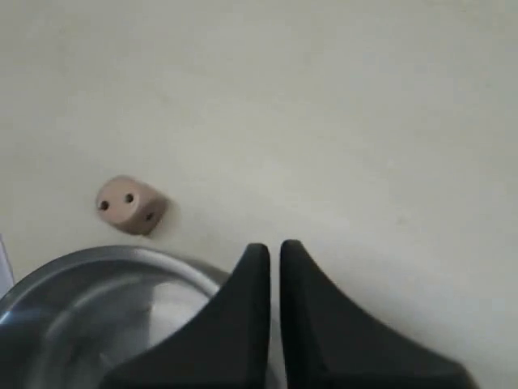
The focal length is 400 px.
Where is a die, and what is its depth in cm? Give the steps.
Position in the image: (130, 206)
Endpoints: (101, 188), (158, 222)
Apparent size = sqrt((158 - 101)^2 + (222 - 188)^2) = 66 px
Real size ≈ 3.9 cm
Depth = focal length * real size / apparent size = 400 * 3.9 / 66 = 23.6 cm
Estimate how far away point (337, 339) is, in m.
0.065
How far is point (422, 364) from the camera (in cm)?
5.5
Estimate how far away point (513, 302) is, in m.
0.205
